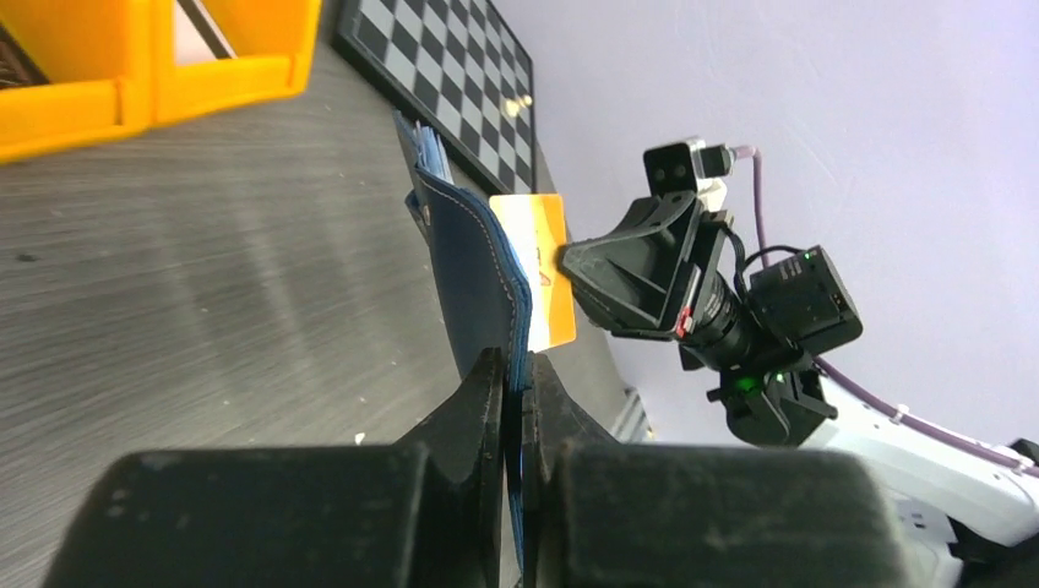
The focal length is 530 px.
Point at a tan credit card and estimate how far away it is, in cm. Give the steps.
Pixel: (528, 213)
Edge pixels: (524, 194), (564, 344)
Size in the image = √((564 - 524)² + (344 - 194)²) = 155 px
Actual size ≈ 8.6 cm
Depth = focal length × actual size / size in the image = 530 × 8.6 / 155 = 29.4 cm
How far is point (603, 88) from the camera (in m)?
0.766
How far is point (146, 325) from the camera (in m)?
0.265
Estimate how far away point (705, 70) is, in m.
0.709
